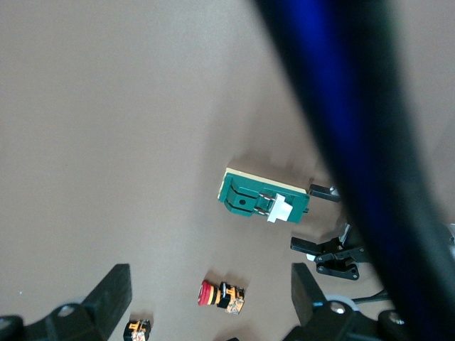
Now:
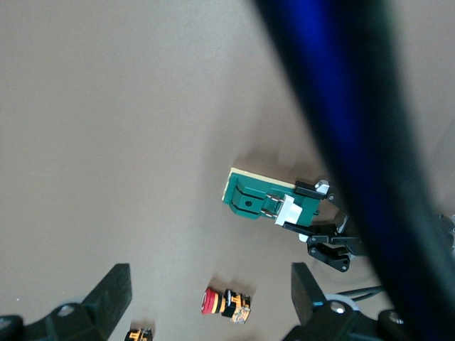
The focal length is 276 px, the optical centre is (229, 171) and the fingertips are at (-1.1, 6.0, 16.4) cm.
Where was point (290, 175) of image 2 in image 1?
[281, 175]
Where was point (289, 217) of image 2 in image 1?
[280, 214]
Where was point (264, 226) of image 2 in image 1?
[257, 223]
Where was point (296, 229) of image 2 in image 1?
[286, 226]
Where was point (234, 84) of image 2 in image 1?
[229, 90]
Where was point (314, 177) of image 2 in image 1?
[306, 177]
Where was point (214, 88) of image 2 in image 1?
[210, 93]
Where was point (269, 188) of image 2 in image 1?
[261, 188]
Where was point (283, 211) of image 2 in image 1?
[274, 209]
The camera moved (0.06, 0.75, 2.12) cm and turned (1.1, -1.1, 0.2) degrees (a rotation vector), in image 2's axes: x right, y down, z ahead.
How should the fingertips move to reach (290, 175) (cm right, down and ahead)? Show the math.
In image 1: (281, 175)
Lens distortion: small
Corrected for the turn = (281, 175) rotated by (-1.1, 1.1, -0.2) degrees = (287, 180)
Shift in y = 180 - 175 = 5 px, too small to triangulate
Depth: about 36.5 cm
Right of the camera = (x - centre x) * depth / focal length = (290 - 229) * 36.5 / 276 = 8.1 cm
Down from the camera = (y - centre y) * depth / focal length = (175 - 171) * 36.5 / 276 = 0.5 cm
From the fingertips = (right, down, depth) - fingertips = (8.1, 0.5, 36.5) - (-1.1, 6.0, 16.4) = (9.2, -5.5, 20.1) cm
Would closing now pinch that exact spot? no
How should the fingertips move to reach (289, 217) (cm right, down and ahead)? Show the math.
In image 1: (280, 214)
Lens distortion: small
Corrected for the turn = (280, 214) rotated by (-1.1, 1.1, -0.2) degrees = (286, 219)
Shift in x = 286 - 289 = -3 px, too small to triangulate
Depth: about 34.0 cm
Right of the camera = (x - centre x) * depth / focal length = (289 - 229) * 34.0 / 276 = 7.4 cm
Down from the camera = (y - centre y) * depth / focal length = (217 - 171) * 34.0 / 276 = 5.7 cm
From the fingertips = (right, down, depth) - fingertips = (7.4, 5.7, 34.0) - (-1.1, 6.0, 16.4) = (8.5, -0.3, 17.6) cm
Would closing now pinch that exact spot? no
